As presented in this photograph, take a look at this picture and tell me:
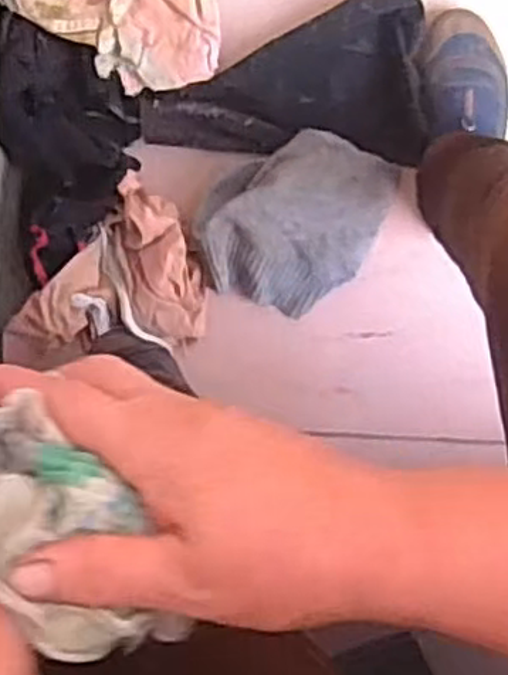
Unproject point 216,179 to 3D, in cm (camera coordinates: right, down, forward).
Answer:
(-4.3, -18.3, 104.1)

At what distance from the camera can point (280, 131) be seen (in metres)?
1.006

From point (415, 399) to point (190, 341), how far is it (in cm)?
26.6

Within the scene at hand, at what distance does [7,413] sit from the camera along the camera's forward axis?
301 mm

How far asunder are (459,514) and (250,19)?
2.725ft

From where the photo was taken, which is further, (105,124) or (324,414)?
(324,414)

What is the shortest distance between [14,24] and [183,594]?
818 millimetres

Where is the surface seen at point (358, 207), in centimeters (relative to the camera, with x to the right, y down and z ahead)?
(11.7, -14.6, 102.2)

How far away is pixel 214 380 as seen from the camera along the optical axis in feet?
3.547

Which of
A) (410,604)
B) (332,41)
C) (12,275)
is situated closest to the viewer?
(410,604)

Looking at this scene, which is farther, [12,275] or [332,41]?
[12,275]

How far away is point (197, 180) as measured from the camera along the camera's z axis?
41.09 inches

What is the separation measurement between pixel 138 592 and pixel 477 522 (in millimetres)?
104

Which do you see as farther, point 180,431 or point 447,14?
point 447,14

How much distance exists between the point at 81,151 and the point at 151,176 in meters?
0.091

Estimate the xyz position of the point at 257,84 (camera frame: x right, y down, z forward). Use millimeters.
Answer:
(4, -279, 984)

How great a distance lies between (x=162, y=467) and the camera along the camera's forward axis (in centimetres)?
29.7

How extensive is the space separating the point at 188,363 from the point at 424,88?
0.410 metres

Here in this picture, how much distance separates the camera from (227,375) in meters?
1.083

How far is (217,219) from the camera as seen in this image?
3.301ft

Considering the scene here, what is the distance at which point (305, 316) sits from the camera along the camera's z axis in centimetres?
107.7

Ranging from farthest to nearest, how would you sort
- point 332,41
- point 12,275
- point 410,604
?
1. point 12,275
2. point 332,41
3. point 410,604

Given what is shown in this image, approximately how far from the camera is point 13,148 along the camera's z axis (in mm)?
991
